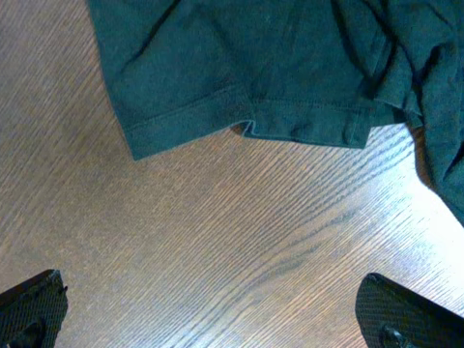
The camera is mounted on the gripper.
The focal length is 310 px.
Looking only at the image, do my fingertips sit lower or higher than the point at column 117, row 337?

Higher

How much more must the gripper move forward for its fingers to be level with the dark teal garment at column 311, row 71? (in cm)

13 cm

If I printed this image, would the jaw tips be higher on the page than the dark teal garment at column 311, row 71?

No

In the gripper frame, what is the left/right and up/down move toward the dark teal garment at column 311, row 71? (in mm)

Right by 62 mm, then up by 48 mm

